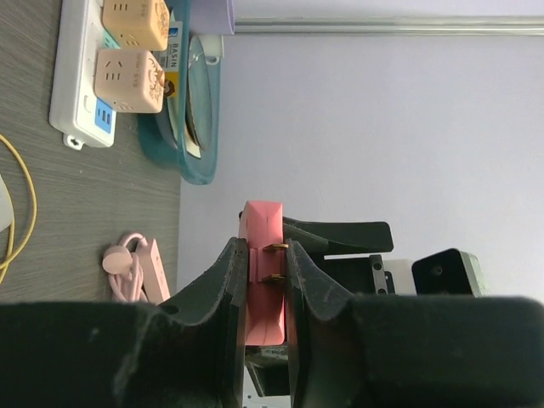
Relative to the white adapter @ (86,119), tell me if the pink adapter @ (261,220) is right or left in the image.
Right.
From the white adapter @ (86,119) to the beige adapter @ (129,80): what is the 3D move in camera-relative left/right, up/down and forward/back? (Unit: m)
Right: 0.042 m, up: 0.044 m, forward: 0.009 m.
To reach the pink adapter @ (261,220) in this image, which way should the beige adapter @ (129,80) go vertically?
Down.
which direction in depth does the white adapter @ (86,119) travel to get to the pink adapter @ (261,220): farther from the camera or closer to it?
Closer.
